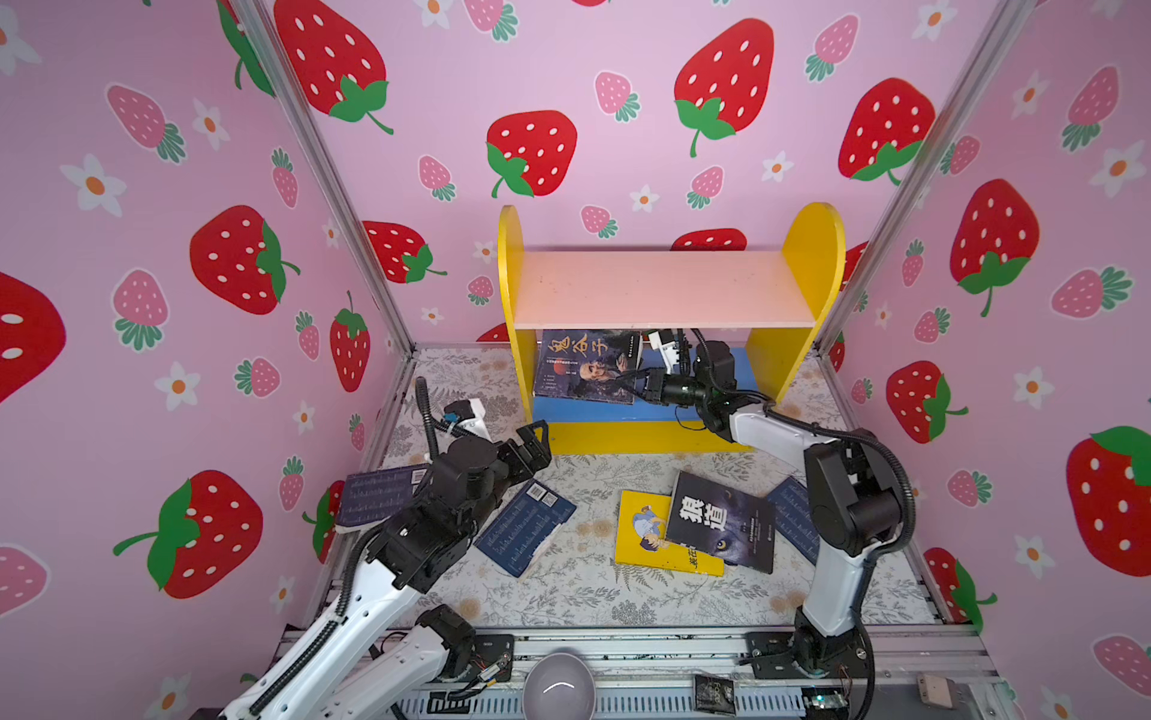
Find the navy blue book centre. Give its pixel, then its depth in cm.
(536, 513), 91.9 cm
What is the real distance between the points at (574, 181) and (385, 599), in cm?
83.2
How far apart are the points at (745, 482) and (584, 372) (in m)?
0.438
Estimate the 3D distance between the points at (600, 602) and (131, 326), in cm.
79.7
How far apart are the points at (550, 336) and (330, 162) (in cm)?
55.8
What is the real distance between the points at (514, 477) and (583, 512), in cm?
34.4
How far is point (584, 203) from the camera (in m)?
0.977
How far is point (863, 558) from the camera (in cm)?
54.8
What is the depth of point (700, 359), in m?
0.750
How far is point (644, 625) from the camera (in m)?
0.793
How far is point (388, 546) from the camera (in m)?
0.481
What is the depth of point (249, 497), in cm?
70.5
